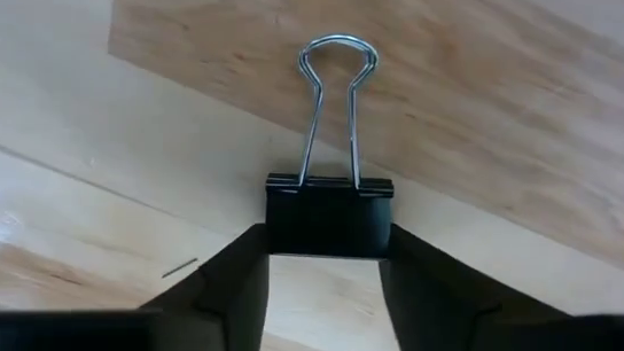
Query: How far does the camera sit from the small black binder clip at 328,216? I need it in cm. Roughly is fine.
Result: 9 cm.
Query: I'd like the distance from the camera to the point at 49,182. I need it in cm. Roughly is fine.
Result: 10 cm.
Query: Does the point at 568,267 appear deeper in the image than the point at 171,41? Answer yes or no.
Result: Yes.
